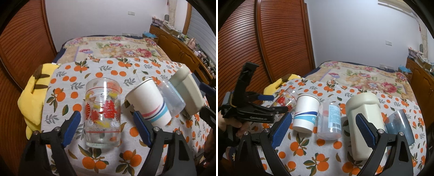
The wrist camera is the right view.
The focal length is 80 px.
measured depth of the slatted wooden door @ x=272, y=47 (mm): 605
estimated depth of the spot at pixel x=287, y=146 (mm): 160
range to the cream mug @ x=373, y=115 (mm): 131
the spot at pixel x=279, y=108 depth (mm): 173
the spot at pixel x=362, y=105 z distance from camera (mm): 151
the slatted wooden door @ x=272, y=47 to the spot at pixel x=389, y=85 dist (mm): 1295
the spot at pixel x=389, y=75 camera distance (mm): 883
